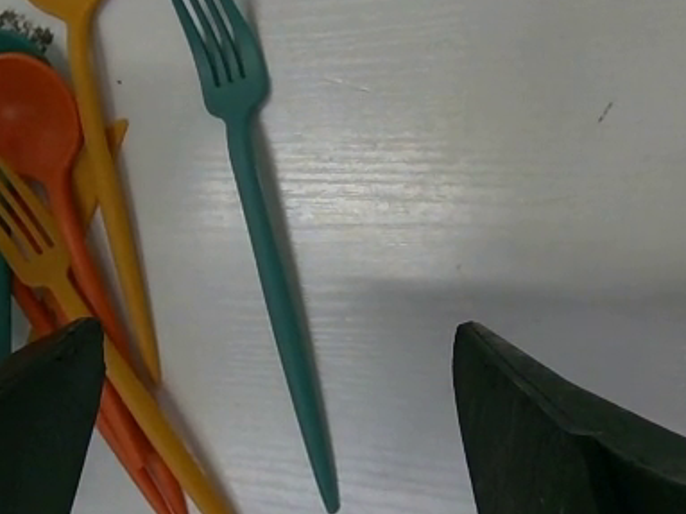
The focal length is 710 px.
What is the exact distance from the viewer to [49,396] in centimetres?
11.7

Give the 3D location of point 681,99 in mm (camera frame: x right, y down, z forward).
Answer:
(87, -41, 184)

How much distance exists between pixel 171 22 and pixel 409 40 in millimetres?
83

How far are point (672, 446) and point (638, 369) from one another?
11.6 centimetres

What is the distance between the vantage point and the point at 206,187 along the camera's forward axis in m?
0.233

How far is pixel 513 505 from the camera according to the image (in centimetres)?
10.8

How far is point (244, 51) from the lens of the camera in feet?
0.725

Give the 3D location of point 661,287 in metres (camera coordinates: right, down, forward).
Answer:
(0.084, 0.008, 0.190)

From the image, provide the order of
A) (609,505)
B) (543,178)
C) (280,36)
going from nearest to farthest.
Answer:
(609,505)
(543,178)
(280,36)

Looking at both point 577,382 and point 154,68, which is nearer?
point 577,382

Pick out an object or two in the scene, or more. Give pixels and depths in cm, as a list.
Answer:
- teal fork (253, 181): 22.1 cm

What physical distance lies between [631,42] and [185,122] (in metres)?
0.137

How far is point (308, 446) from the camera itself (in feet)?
0.739

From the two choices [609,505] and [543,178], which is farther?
[543,178]

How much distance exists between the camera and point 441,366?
0.695 feet

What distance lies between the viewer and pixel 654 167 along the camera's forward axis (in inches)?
7.38

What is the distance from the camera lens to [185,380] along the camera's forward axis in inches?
9.58

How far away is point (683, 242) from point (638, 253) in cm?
1.1
